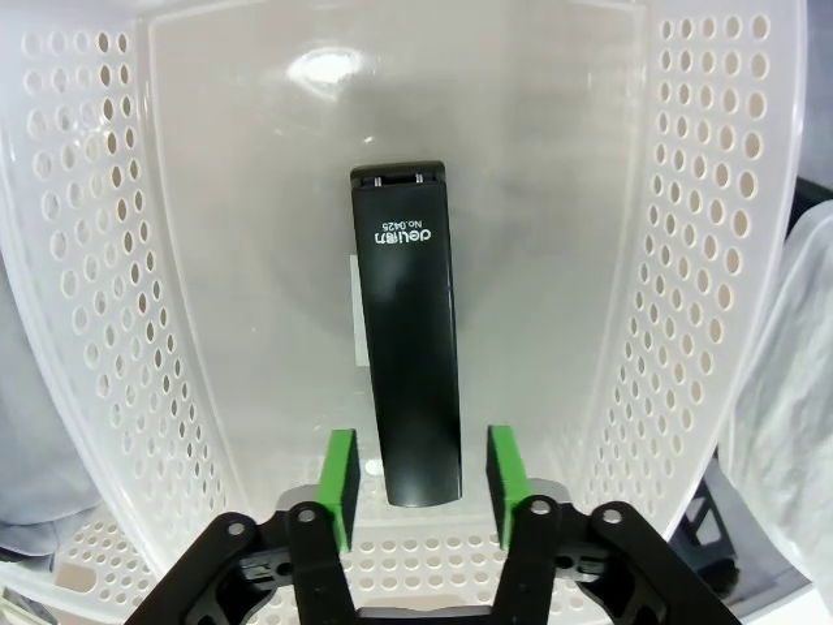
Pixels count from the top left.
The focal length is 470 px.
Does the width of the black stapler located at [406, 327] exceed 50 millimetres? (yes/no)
no
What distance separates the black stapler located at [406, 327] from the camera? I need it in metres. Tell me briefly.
The black stapler located at [406, 327] has a depth from the camera of 0.141 metres.
